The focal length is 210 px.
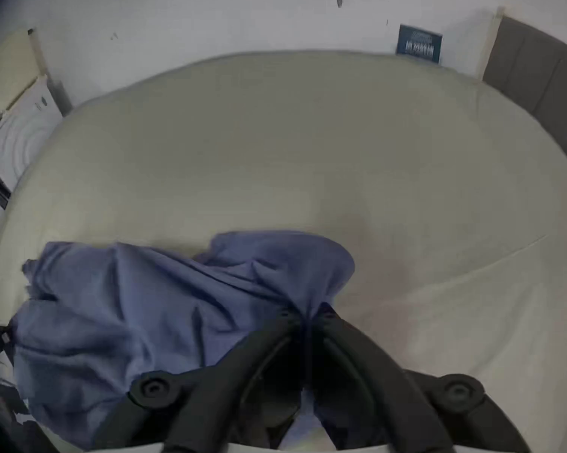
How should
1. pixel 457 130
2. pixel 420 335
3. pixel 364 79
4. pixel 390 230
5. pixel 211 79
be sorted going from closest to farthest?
1. pixel 420 335
2. pixel 390 230
3. pixel 457 130
4. pixel 364 79
5. pixel 211 79

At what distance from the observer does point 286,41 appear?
578mm

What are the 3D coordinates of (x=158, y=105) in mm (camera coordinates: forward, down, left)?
(434, -299, 334)

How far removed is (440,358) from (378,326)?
0.067 metres

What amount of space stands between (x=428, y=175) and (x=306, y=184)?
154mm

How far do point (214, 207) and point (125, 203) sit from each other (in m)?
0.156

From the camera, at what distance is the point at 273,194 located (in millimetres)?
232

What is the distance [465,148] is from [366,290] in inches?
10.99

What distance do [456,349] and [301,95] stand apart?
0.438 m

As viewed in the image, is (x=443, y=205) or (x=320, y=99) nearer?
(x=443, y=205)

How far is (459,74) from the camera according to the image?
16.97 inches

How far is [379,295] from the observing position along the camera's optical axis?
0.538 feet

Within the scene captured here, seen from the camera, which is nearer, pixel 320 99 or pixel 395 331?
pixel 395 331

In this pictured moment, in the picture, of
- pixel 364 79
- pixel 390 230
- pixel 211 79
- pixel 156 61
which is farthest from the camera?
pixel 156 61

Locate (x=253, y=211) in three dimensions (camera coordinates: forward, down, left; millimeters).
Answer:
(224, -16, 32)

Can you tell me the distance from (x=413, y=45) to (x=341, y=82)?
1.631 feet

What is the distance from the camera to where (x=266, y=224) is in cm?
21.3

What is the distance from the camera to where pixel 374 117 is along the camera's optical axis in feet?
0.952

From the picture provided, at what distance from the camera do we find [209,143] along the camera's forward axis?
297 millimetres

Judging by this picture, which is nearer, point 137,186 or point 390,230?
point 390,230

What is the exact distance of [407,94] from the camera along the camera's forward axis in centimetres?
33.3

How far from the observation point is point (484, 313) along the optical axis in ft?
0.428

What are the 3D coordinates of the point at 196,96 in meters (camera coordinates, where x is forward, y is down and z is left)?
(0.416, -0.297, 0.214)
